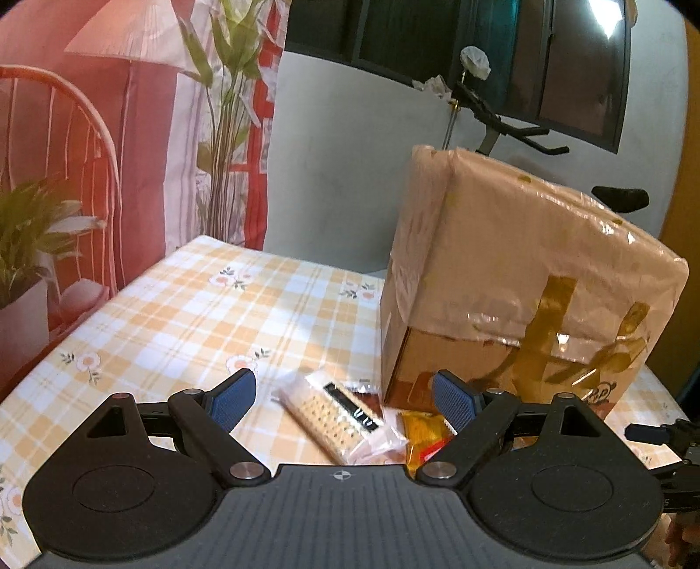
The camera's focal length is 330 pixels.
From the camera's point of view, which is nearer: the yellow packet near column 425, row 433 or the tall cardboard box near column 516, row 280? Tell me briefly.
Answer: The tall cardboard box, by the look of it.
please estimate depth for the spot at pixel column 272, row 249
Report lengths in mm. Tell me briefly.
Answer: About 1258 mm from the camera.
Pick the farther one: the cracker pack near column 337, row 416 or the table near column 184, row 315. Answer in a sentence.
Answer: The table lies farther out.
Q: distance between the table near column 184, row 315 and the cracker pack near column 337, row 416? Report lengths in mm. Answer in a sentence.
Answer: I'd say 224 mm.
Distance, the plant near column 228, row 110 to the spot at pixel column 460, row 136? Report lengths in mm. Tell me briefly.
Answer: Roughly 1399 mm.
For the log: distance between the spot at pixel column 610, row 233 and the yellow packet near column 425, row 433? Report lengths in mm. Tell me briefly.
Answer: Around 221 mm.
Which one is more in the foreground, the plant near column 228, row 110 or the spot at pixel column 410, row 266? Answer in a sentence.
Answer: The spot at pixel column 410, row 266 sits closer.
